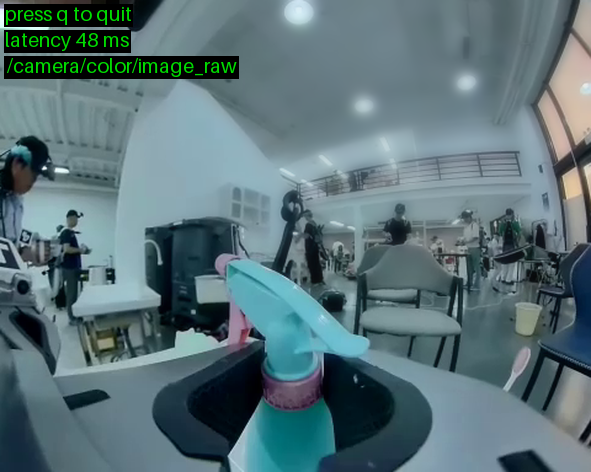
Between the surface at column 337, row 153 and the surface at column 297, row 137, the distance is 1.68 metres.
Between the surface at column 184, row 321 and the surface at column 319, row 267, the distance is 3.20 metres.
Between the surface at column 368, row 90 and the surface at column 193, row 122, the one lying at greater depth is the surface at column 368, row 90.
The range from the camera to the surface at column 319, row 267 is 4.20 metres.
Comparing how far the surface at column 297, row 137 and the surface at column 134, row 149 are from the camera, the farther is the surface at column 297, row 137.
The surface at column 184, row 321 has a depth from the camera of 1.40 metres.
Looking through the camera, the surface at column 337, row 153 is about 6.95 metres away.
